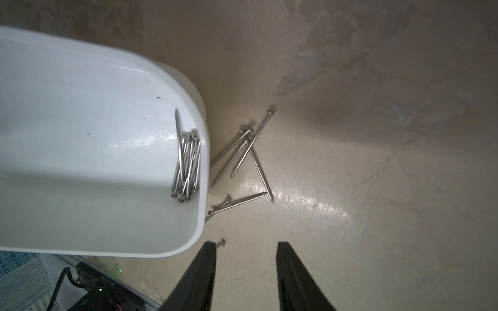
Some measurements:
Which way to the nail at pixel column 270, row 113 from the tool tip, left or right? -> right
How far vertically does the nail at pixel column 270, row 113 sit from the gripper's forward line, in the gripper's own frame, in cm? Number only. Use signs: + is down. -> -4.9
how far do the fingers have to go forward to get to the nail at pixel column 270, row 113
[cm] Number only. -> 8.9
